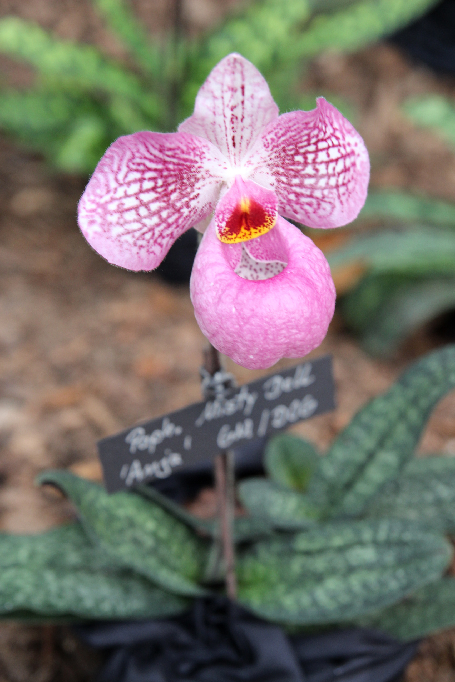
What's the camera's distance to the speckled leaf near (136,533)? No need to be exact.
Approximately 30 centimetres
Identify whichever of the black plant tag near (216,425) and pixel (248,312) lies farther from the camera.
The black plant tag near (216,425)
Pixel (283,287) or the dark brown stem near (223,489), farther from camera?
The dark brown stem near (223,489)
Say the depth of pixel (162,235). No need to be exact.
Approximately 24 centimetres
Depth estimate for pixel (357,157), please. No need to be exact.
Approximately 24 centimetres
What distance separates the black plant tag near (216,425) from the dark brown stem near (223,489)? No need to be exact.
Approximately 3 centimetres
